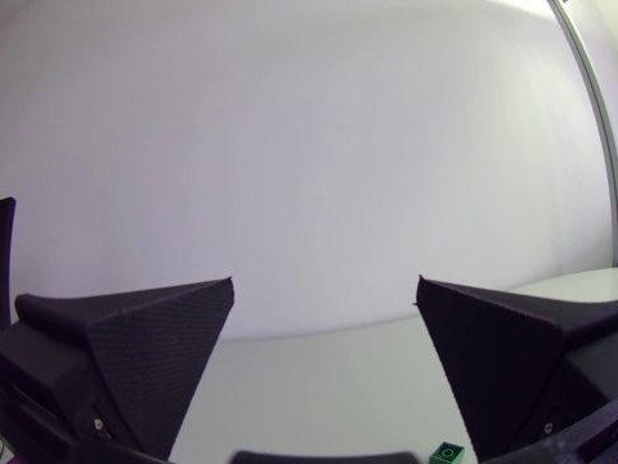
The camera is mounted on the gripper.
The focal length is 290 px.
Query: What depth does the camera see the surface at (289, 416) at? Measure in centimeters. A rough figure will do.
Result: 41
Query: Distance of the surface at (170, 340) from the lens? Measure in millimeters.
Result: 70
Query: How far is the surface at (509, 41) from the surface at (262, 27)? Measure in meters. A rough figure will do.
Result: 0.98
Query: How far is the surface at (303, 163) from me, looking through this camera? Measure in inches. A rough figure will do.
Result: 31
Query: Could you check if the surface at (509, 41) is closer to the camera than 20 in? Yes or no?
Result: no
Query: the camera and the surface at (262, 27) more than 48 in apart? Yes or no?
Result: no
